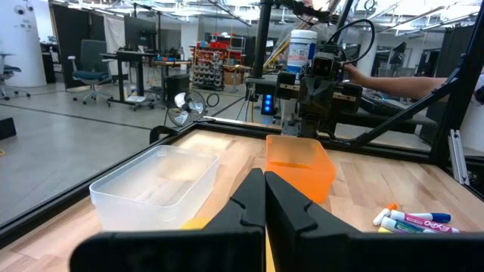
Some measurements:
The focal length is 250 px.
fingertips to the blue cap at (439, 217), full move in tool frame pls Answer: 30.3 cm to the right / 19.7 cm down / 22.6 cm forward
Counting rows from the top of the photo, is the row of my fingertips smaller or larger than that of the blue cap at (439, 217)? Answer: Smaller
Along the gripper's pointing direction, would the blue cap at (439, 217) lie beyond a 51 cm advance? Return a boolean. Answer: False
